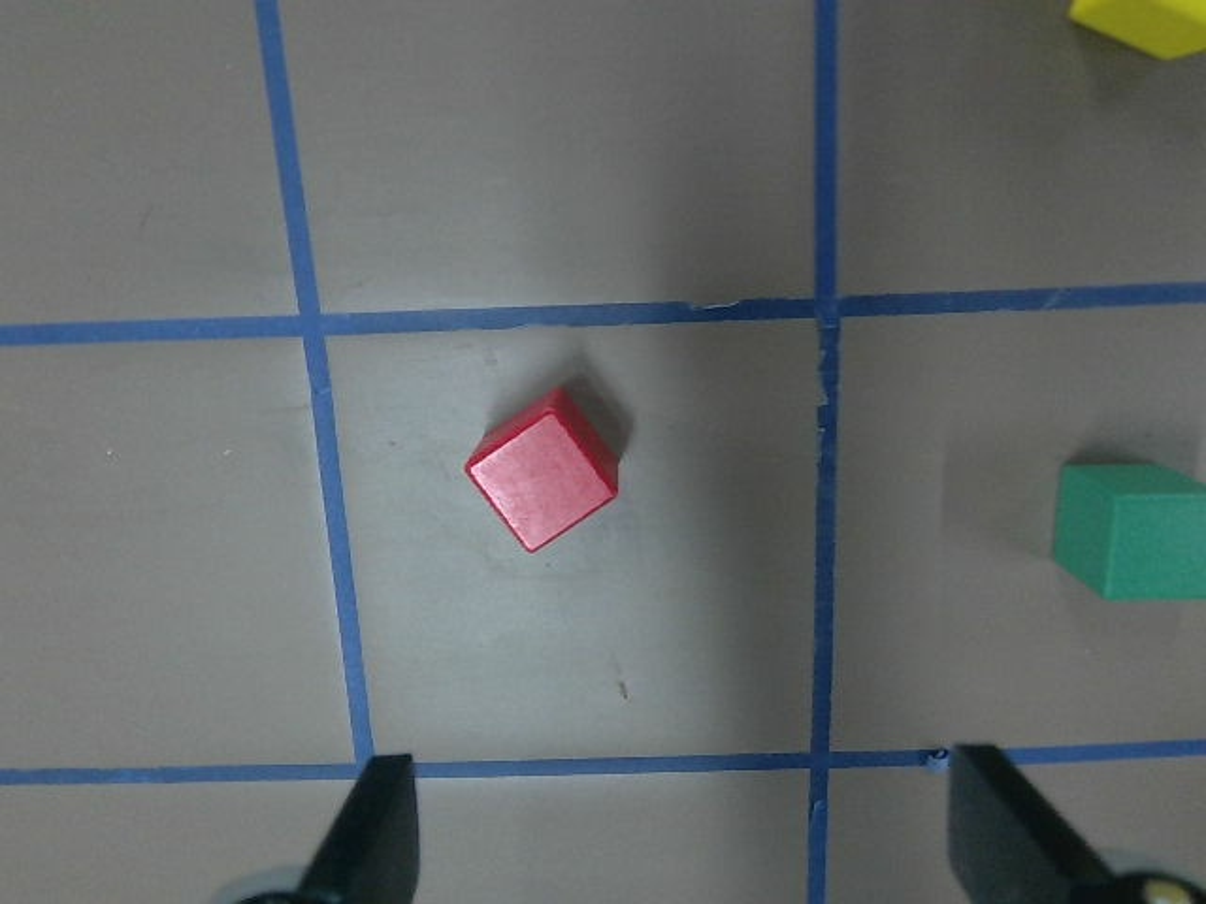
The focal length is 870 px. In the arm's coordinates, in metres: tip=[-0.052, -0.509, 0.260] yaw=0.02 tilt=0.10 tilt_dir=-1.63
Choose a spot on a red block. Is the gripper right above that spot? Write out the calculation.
Red block: pixel (547, 471)
Where the gripper would land: (641, 459)
Error right in the picture ~ -0.042 m
Error up in the picture ~ 0.007 m
Picture right, in the arm's axes = (cos(yaw), sin(yaw)) = (cos(0.02), sin(0.02)) = (1.000, 0.020)
Picture up, in the arm's axes = (-sin(yaw), cos(yaw)) = (-0.020, 1.000)
Move = error right * picture right + error up * picture up = -0.042 * (1.000, 0.020) + 0.007 * (-0.020, 1.000) = (-0.042, 0.006) m
Goal = tip + move = (-0.052, -0.509) + (-0.042, 0.006) = (-0.094, -0.503) m
Length of the move = sqrt((-0.042)**2 + 0.006**2) = 0.042 m
Lined up (within 0.02 m)? 0.042 >= 0.02, so no
